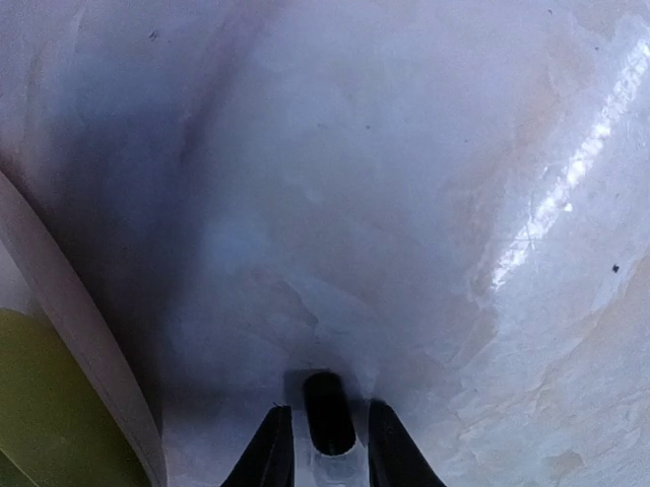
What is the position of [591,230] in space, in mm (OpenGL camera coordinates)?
(60, 3, -66)

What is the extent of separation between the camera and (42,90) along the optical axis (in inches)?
3.03

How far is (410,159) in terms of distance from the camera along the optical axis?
2.71 inches

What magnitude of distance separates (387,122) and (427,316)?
0.044 m

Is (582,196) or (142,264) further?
(142,264)

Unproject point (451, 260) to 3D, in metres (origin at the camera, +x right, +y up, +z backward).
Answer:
(0.027, -0.003, -0.075)

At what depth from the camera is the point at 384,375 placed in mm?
89

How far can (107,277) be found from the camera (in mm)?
95

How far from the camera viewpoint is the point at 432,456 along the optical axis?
0.098 m

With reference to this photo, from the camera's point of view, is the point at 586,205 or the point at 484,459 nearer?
the point at 586,205

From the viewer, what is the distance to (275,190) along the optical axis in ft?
0.250

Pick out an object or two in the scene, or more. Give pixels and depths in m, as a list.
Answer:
- tiny black pin [329, 411]: 0.085 m

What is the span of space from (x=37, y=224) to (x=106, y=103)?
0.038 m

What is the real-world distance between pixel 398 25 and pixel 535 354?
8.4cm

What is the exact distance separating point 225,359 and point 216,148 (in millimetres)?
59

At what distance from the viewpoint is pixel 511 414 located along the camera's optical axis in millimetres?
87

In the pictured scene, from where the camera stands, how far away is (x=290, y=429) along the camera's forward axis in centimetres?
9.1
